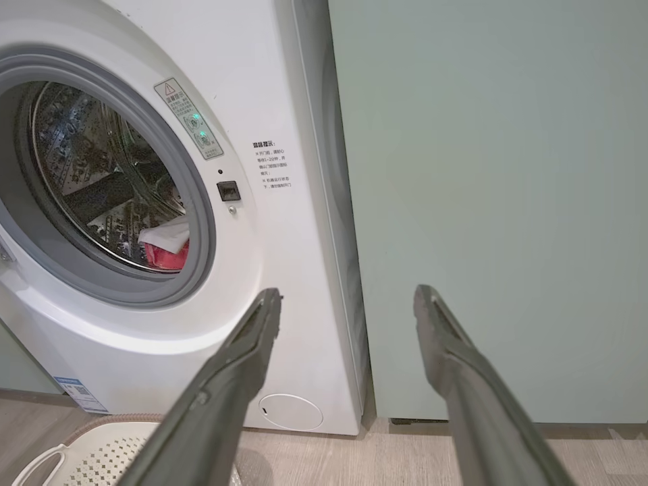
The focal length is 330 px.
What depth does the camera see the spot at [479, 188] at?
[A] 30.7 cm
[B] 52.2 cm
A
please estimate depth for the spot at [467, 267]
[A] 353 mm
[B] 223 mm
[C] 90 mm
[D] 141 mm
A
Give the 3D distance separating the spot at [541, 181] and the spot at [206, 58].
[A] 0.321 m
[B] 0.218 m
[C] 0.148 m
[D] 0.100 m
A
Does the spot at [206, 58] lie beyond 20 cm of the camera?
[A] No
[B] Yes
B
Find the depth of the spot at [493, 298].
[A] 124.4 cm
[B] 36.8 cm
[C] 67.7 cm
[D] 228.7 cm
B
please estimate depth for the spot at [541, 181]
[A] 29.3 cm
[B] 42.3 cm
A
